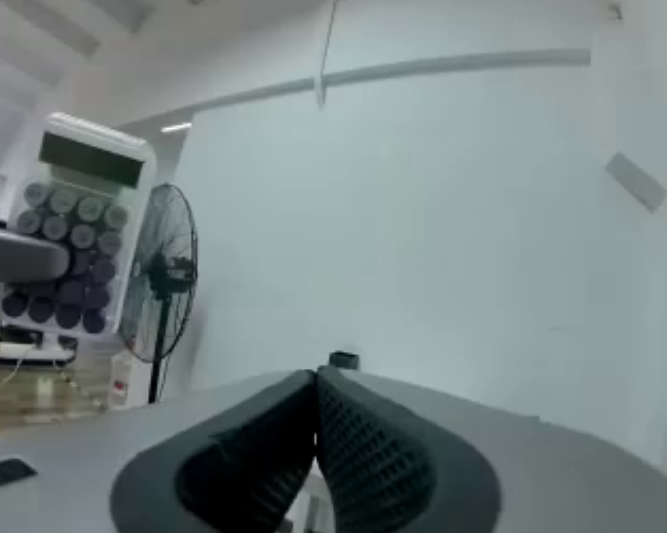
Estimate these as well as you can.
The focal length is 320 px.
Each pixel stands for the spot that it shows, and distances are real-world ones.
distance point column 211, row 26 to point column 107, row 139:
2.8 m
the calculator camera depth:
0.2 m
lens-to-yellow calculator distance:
not in frame
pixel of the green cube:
not in view
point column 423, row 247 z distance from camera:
1.2 m
